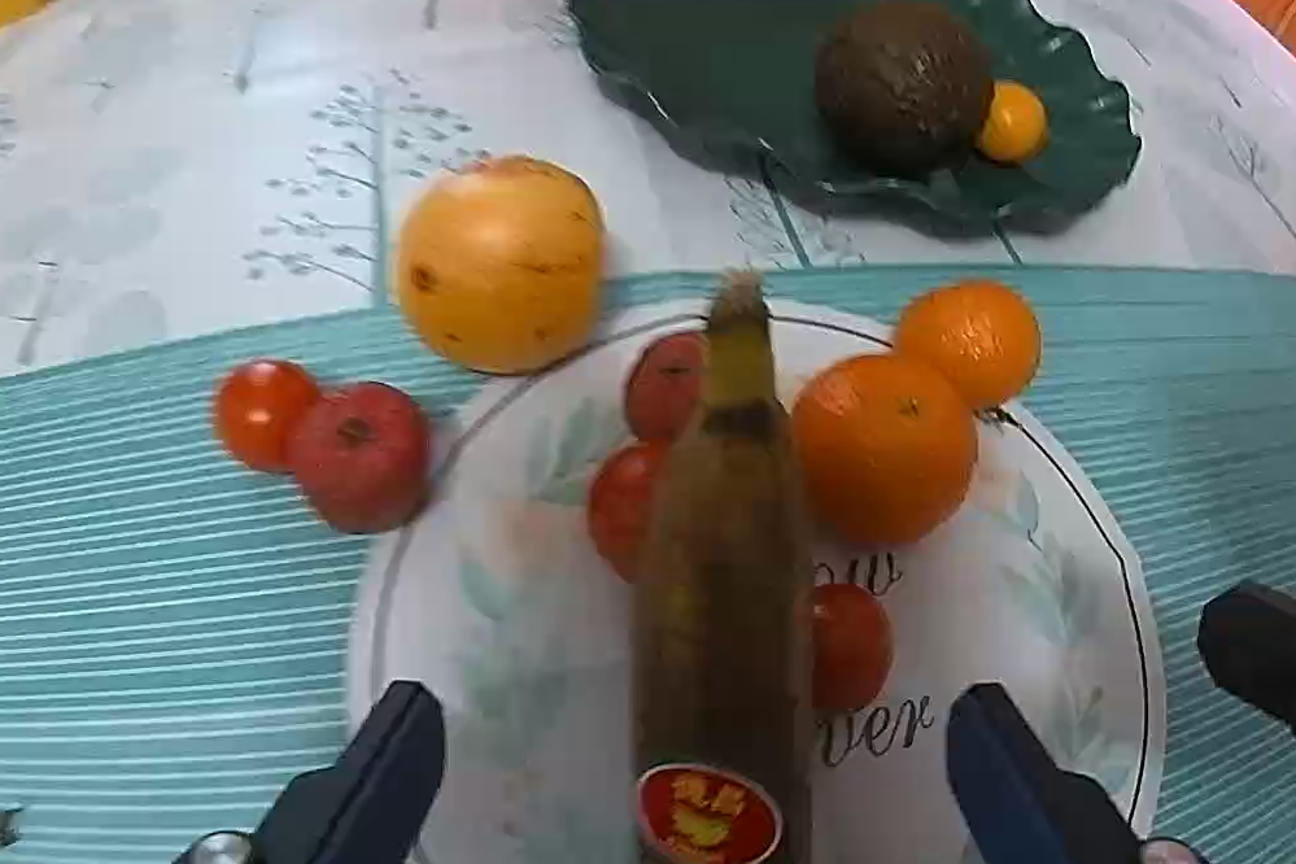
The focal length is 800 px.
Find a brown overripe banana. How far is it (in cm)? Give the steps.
Pixel: (721, 750)
Edge pixels: (632, 725), (811, 727)
Span in the image = sqrt((811 - 632)^2 + (727 - 725)^2) = 179 px
Physical span ≈ 3.1 cm
Depth = focal length * physical span / span in the image = 800 * 3.1 / 179 = 13.9 cm
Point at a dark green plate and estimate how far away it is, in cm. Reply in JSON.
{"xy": [692, 11], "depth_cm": 29.9}
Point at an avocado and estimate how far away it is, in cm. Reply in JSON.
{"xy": [904, 82], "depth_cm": 22.0}
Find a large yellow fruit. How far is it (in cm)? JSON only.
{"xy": [501, 265], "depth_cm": 16.8}
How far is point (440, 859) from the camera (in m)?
0.148
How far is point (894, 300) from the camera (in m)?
0.238
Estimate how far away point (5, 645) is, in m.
0.151
